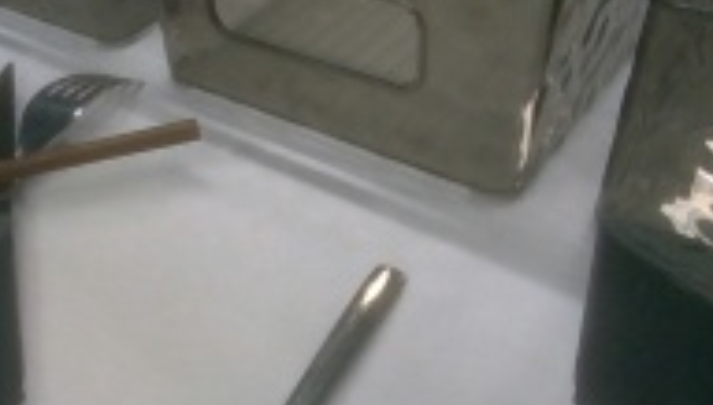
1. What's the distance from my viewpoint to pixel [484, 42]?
About 23.2 cm.
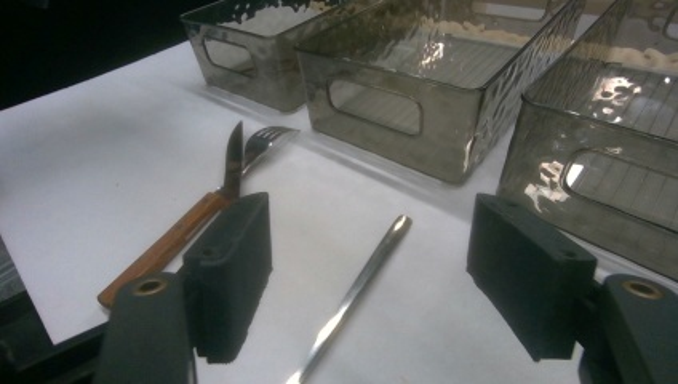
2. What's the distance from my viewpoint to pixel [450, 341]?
About 17.4 cm.
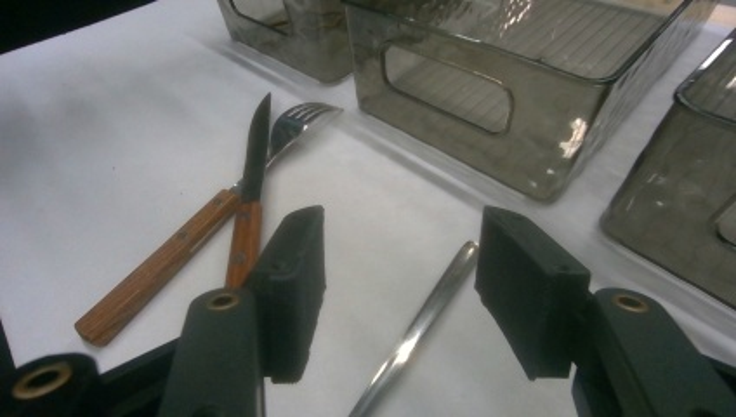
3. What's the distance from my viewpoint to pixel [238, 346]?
About 5.7 cm.
